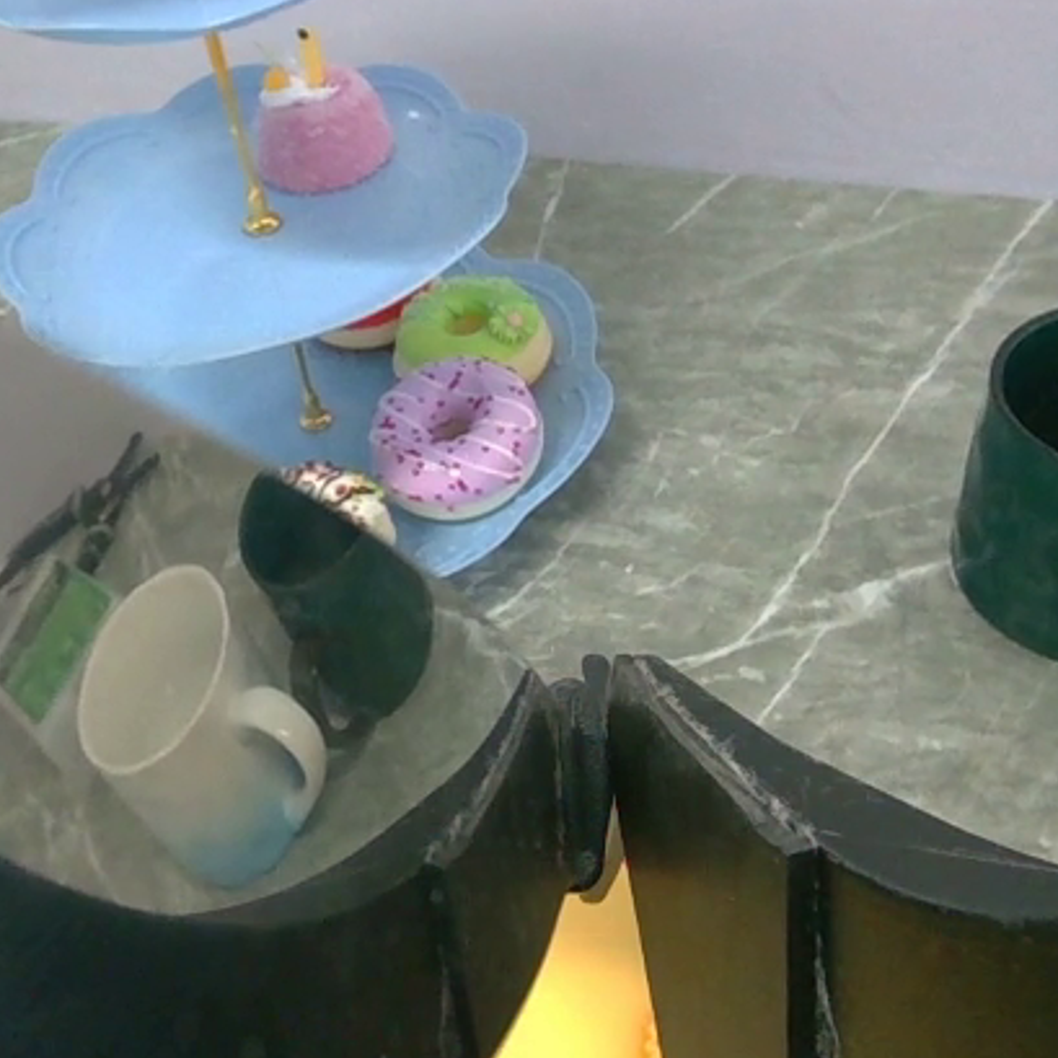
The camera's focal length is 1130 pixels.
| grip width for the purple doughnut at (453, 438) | 6.5 centimetres. |
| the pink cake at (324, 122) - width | 5.0 centimetres. |
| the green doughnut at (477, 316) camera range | 47.5 centimetres. |
